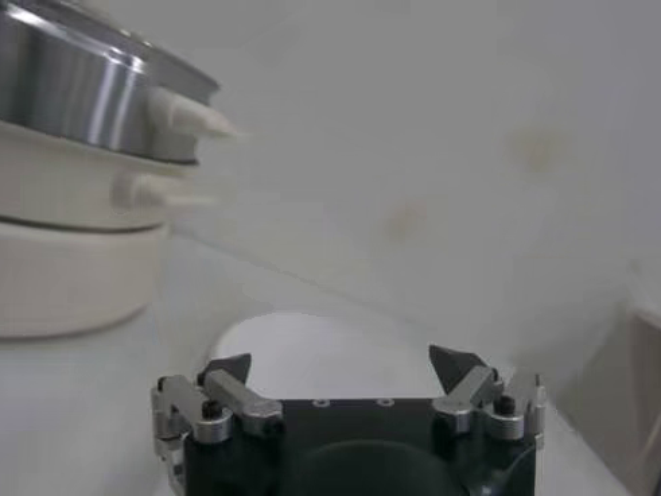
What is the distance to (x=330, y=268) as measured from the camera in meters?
0.718

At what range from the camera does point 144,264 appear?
379 mm

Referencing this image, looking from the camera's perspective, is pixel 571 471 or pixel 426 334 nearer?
pixel 571 471

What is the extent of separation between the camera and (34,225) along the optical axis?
0.932 feet

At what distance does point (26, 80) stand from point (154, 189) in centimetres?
9.5

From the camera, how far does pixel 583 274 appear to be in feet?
2.320

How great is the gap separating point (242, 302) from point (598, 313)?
568mm

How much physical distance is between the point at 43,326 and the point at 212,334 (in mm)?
150

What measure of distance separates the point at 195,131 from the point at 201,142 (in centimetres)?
41.3

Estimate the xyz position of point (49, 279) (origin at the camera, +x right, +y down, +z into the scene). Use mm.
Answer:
(-195, 22, 300)

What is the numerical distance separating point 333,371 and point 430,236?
34.1 centimetres

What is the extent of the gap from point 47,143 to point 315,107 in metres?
0.470

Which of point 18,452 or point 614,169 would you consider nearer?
point 18,452

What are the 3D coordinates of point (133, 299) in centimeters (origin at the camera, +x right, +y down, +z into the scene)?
(-17.3, 4.5, 38.4)

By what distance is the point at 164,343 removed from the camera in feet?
1.257

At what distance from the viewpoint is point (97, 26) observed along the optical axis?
0.862 feet

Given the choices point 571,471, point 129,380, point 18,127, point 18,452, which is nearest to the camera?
point 18,452

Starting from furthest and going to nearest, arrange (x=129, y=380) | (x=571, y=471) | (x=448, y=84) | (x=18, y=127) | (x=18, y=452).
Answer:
(x=448, y=84), (x=571, y=471), (x=129, y=380), (x=18, y=127), (x=18, y=452)

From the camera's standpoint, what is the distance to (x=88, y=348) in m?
0.335

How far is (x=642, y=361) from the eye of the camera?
0.708m

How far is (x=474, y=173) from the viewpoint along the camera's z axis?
0.690 metres

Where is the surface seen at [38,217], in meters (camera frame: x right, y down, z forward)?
(-0.190, -0.020, 0.283)

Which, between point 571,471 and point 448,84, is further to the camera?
point 448,84
